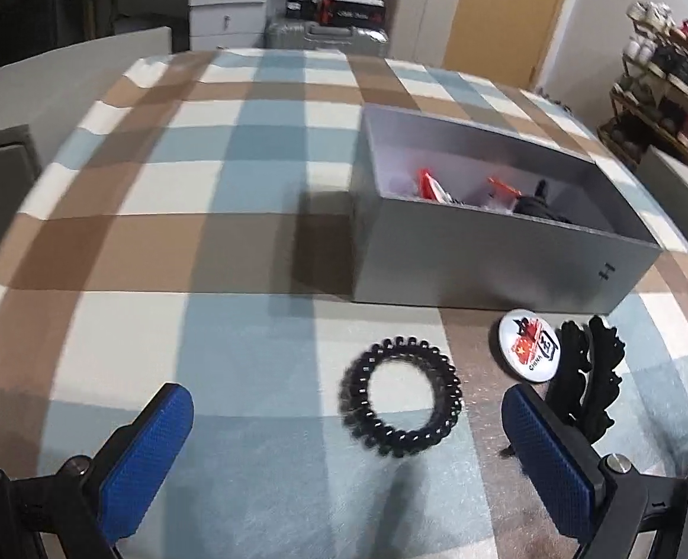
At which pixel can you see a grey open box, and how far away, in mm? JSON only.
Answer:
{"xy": [488, 259], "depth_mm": 158}

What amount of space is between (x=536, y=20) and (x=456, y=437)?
8.397ft

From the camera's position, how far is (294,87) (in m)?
0.366

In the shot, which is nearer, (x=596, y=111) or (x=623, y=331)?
(x=623, y=331)

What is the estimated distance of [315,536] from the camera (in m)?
0.107

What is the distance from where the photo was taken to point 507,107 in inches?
17.66

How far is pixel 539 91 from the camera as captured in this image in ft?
6.144

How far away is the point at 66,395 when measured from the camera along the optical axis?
122mm

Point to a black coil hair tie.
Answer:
(401, 397)

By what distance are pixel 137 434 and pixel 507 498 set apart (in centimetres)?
14.0

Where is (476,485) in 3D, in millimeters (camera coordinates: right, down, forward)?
(54, 85, 126)

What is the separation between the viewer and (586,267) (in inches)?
6.45

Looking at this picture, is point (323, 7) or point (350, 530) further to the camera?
point (323, 7)

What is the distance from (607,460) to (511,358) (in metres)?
0.103

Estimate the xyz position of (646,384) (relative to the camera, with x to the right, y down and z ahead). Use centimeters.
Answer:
(19.5, 6.6, 16.7)

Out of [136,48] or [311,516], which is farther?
[136,48]

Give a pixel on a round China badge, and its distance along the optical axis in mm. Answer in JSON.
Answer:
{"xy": [531, 346], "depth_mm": 169}

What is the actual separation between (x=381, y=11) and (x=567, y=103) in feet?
4.811

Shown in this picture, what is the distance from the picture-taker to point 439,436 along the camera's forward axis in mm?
134

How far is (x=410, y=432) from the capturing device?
0.435 ft
